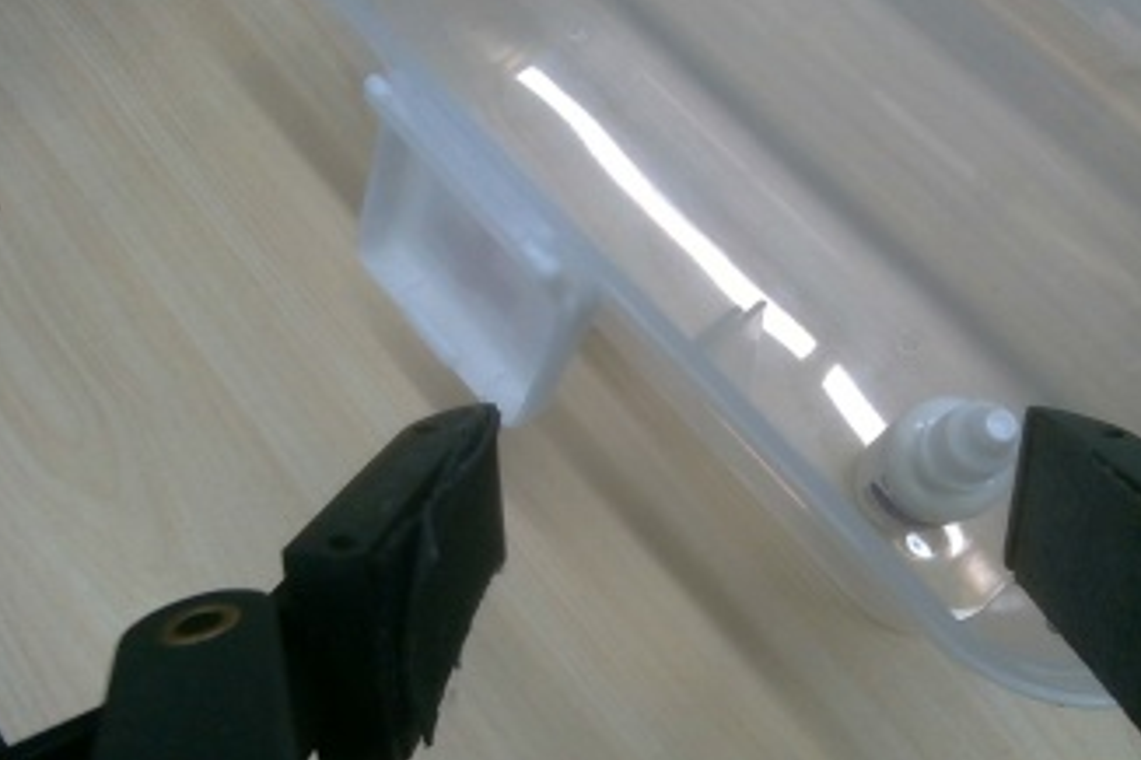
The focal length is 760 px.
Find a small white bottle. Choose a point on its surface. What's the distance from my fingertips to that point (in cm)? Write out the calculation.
Where the fingertips would meet: pixel (744, 457), depth ≈ 11.2 cm
Small white bottle: pixel (936, 471), depth ≈ 17.0 cm
Forward = object depth − fingertip depth = 17.0 − 11.2 = 5.8 cm
Right of the fingertips ≈ 4.8 cm
Down from the fingertips ≈ 0.7 cm
Straight-line distance = √(forward² + right² + down²) = √(5.8² + 4.8² + 0.7²) = 7.6 cm
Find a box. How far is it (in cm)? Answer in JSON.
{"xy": [883, 194], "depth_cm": 25.6}
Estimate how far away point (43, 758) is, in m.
0.058
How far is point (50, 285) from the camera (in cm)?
25.8
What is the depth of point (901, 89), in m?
0.265
